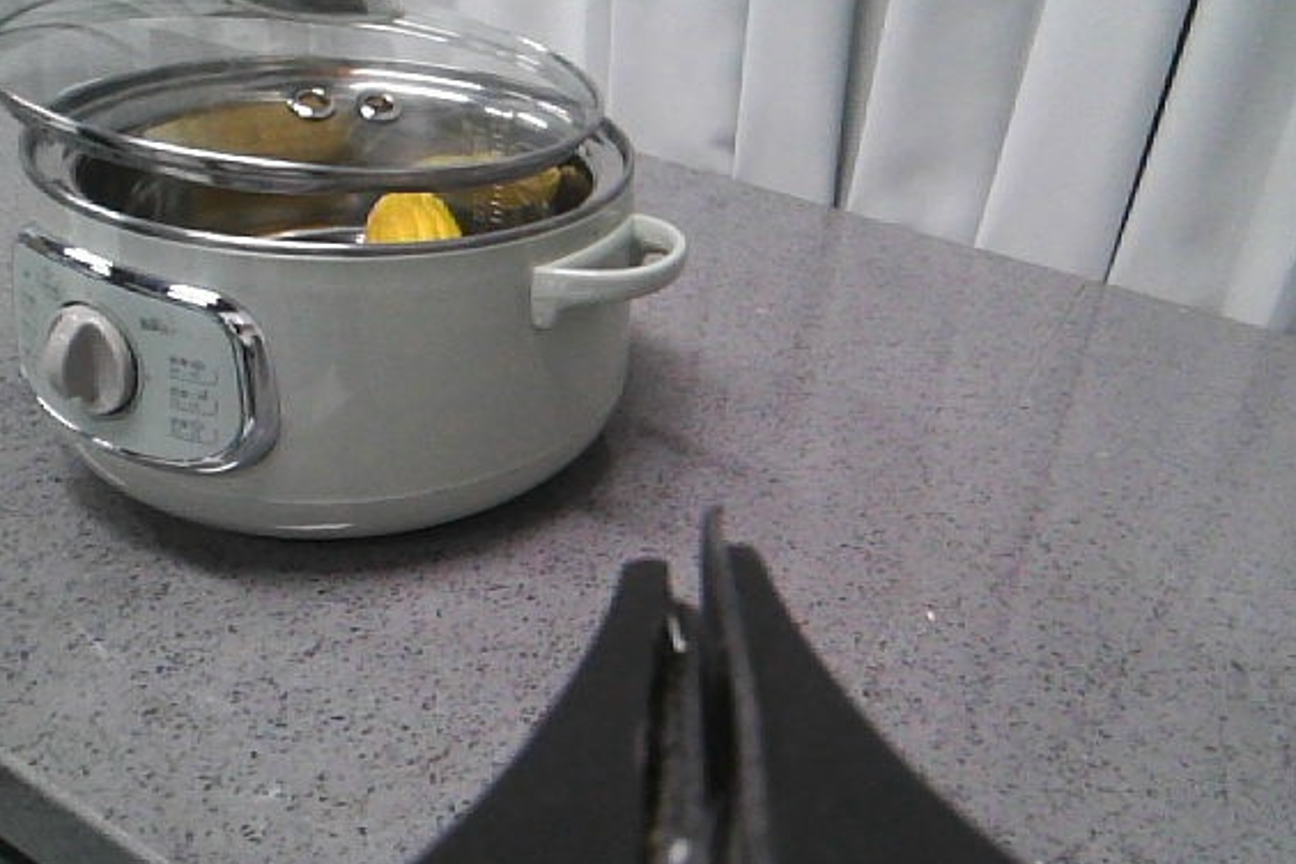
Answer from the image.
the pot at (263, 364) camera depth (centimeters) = 37.9
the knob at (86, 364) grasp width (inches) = 1.4
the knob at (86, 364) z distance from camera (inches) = 15.2
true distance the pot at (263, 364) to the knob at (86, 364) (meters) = 0.063
